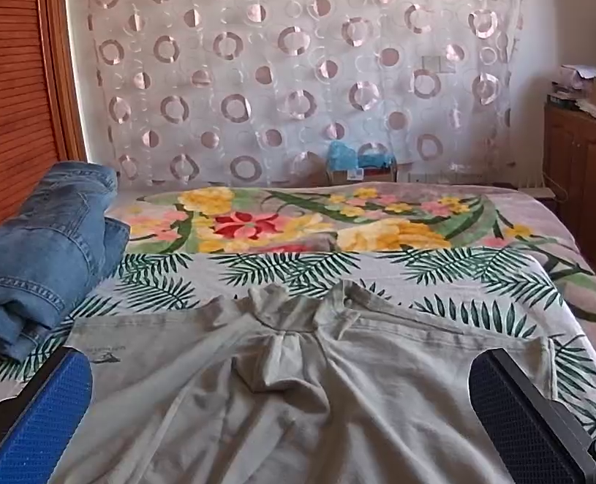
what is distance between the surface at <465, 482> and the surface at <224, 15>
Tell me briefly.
Going straight from the surface at <465, 482> to the surface at <224, 15> covers 2.31 meters.
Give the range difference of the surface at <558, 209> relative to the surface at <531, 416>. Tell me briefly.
The surface at <558, 209> sits deeper in the scene than the surface at <531, 416>, by 1.96 meters.
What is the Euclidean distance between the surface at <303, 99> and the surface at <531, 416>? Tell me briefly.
Straight-line distance, the surface at <303, 99> to the surface at <531, 416>: 2.24 meters.
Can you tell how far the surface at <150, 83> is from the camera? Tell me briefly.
Along the camera's viewing axis, the surface at <150, 83> is 2.23 meters out.
